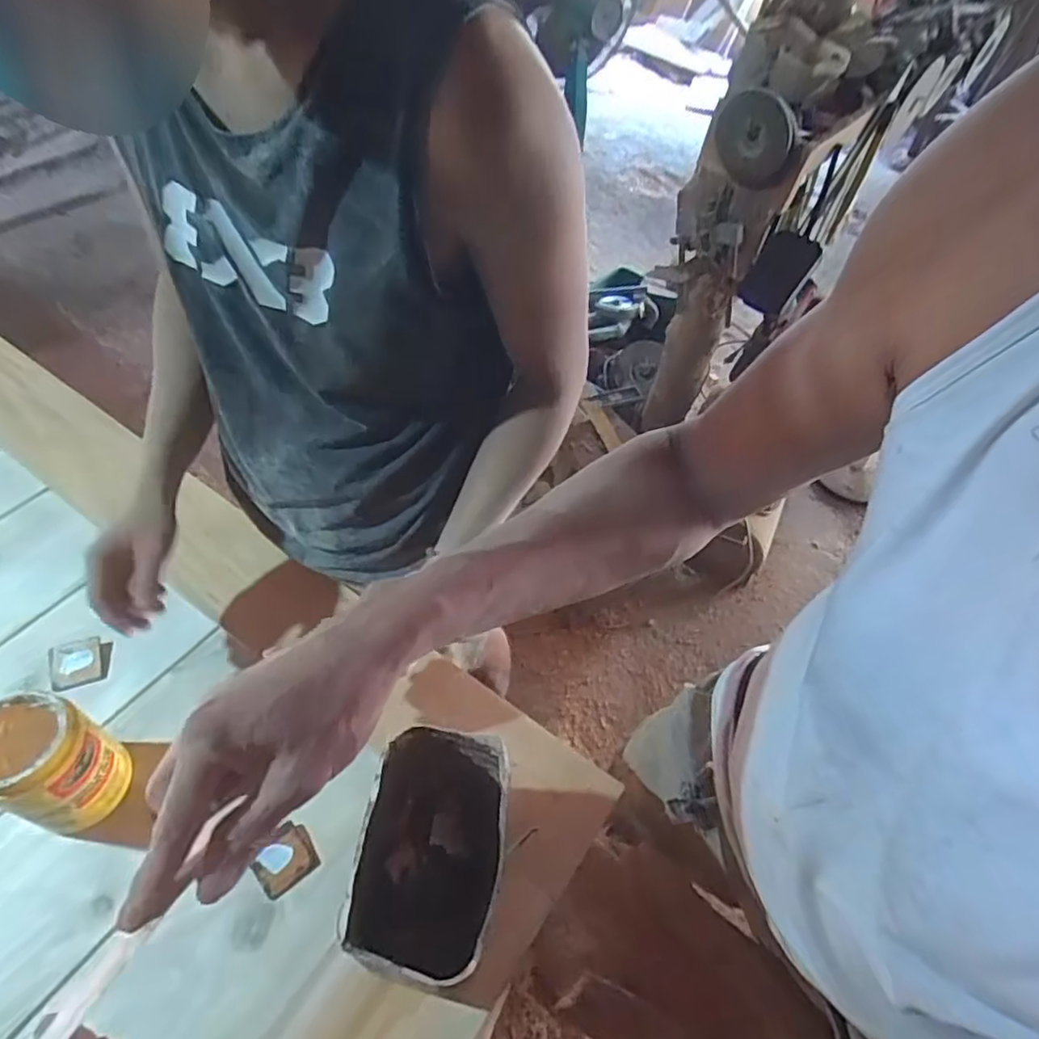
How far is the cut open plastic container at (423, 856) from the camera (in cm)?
61.7
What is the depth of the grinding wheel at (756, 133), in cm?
84.9
